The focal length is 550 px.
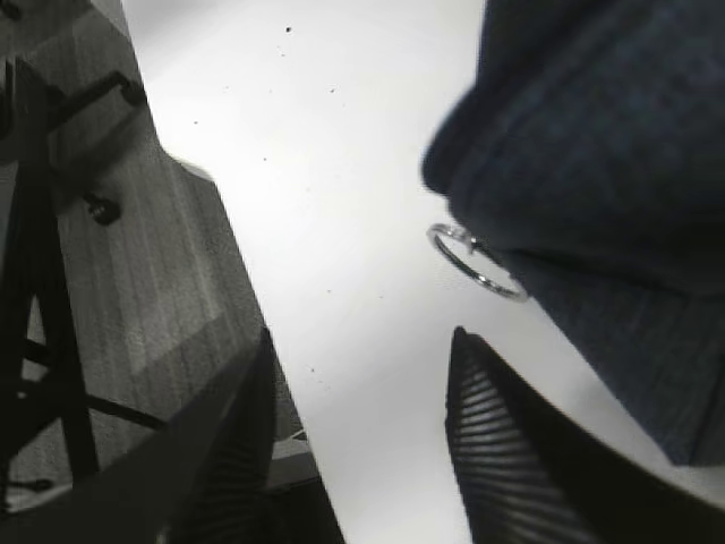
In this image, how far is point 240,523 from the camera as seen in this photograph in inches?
3.64

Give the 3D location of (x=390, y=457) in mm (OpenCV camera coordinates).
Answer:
(9, 75, 203)

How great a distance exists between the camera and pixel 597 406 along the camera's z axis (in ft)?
0.596

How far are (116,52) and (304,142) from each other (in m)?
2.063

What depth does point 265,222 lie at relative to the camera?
27.9 centimetres

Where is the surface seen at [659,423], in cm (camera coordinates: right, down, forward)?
(7.6, 4.5, 14.5)

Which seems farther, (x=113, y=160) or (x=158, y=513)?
(x=113, y=160)

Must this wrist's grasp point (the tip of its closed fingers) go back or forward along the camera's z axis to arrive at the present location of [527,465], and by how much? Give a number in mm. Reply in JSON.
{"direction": "back", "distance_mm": 48}

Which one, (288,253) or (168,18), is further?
(168,18)

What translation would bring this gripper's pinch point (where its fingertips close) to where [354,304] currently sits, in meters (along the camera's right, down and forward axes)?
(-0.004, -0.003, 0.116)

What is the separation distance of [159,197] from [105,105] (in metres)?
0.554

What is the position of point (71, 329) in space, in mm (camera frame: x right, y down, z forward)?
(-200, 53, 383)

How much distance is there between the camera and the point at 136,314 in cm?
140.1

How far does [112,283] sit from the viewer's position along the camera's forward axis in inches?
58.55

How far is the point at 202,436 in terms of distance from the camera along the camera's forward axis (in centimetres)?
7.9

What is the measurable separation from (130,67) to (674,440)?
2.124 metres

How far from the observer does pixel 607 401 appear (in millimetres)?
181

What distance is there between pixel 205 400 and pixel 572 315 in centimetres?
7.8

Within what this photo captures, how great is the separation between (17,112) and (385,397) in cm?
32.1

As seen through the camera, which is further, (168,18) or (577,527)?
(168,18)

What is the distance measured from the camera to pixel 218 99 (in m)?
0.338

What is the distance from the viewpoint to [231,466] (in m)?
0.085

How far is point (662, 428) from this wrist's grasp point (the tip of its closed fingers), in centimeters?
8.7

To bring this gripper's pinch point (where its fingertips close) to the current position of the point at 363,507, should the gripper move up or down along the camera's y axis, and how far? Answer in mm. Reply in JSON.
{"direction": "down", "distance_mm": 66}

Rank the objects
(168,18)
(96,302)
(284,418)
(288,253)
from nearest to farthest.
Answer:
(288,253)
(168,18)
(284,418)
(96,302)

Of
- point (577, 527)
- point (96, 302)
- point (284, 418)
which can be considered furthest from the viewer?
point (96, 302)

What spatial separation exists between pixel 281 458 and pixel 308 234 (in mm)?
608
